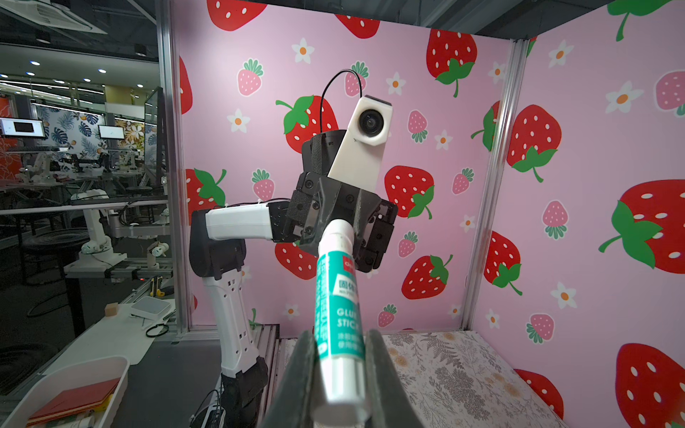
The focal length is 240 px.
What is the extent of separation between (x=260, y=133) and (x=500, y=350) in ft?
3.28

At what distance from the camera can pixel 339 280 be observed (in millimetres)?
108

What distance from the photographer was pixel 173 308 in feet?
2.82

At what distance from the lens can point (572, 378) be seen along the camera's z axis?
0.58m

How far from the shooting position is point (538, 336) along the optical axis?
2.195 ft

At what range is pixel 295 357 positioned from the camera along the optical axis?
7.8 cm

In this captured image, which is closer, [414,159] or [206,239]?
[206,239]

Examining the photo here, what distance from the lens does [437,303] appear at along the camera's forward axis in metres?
0.91

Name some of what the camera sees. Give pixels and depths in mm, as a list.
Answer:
- white tray (120, 372): 572 mm

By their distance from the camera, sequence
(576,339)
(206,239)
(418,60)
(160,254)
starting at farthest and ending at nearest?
(160,254)
(418,60)
(576,339)
(206,239)

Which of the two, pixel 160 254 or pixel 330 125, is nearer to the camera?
pixel 330 125

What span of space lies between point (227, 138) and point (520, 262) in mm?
948

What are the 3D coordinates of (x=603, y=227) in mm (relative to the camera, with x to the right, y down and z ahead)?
(596, 37, 536)

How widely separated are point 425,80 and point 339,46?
278 millimetres

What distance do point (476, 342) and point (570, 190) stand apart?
1.756ft

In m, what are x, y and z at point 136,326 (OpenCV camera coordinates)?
(-0.647, 0.346, 0.763)

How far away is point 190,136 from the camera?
0.68 meters

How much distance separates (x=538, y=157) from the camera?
69.2cm
